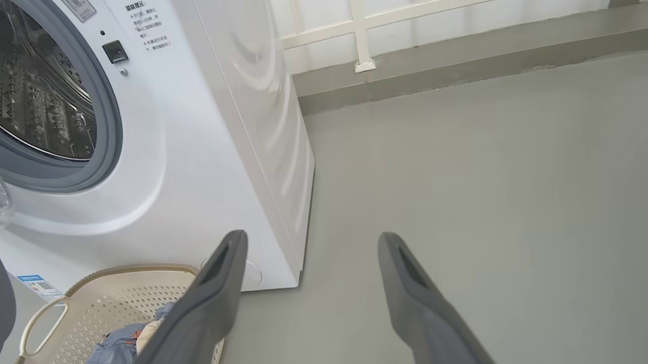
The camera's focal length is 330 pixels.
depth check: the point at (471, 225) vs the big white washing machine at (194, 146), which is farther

the point at (471, 225)

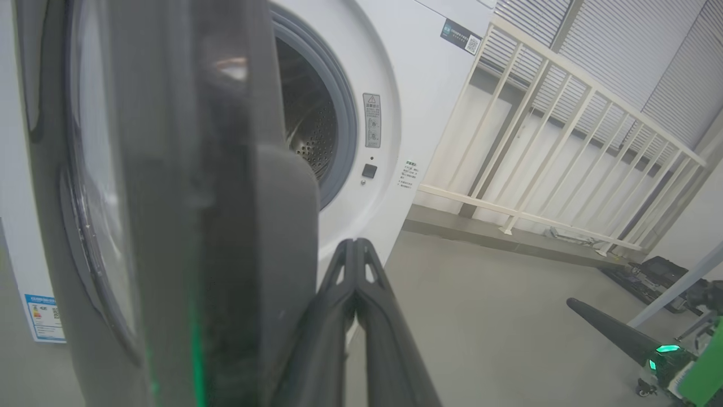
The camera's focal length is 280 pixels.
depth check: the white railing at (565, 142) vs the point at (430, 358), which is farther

the white railing at (565, 142)

